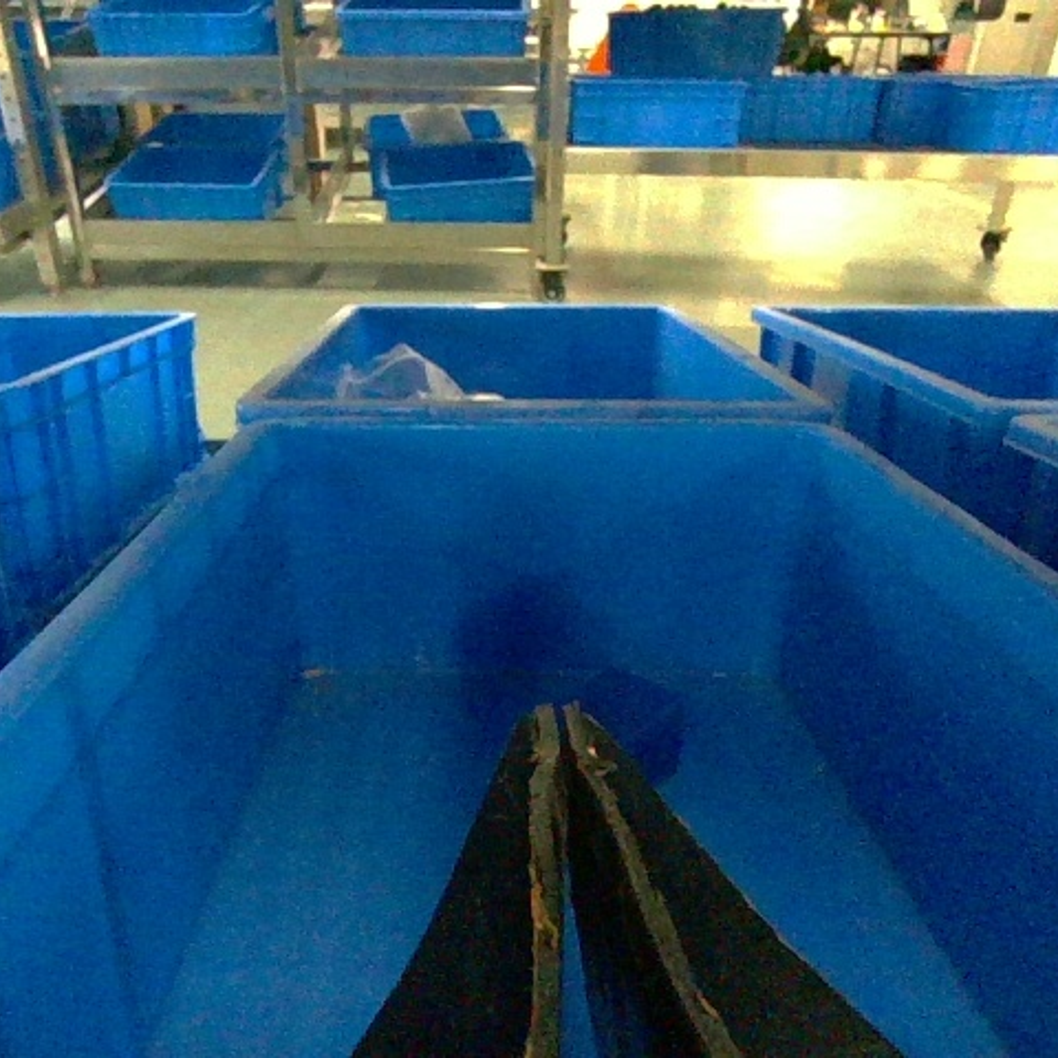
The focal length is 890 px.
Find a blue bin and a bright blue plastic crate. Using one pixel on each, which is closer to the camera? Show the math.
Blue bin: pixel (622, 362), depth ≈ 93.6 cm
Bright blue plastic crate: pixel (926, 384), depth ≈ 57.6 cm
Comparison: 57.6 < 93.6
Answer: bright blue plastic crate
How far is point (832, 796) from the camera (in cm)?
42.7
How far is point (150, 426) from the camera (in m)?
0.820
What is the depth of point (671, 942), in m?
0.067
